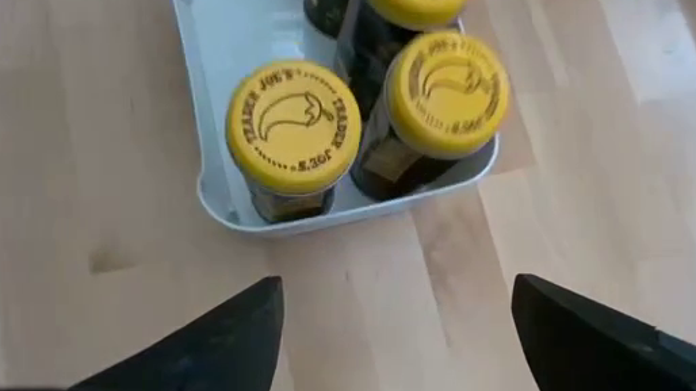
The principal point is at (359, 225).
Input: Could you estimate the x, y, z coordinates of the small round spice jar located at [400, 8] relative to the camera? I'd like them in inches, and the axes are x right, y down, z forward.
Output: (0.6, -3.4, 6.9)
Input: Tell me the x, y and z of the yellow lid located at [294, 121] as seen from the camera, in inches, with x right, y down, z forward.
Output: (-0.9, -1.5, 6.3)
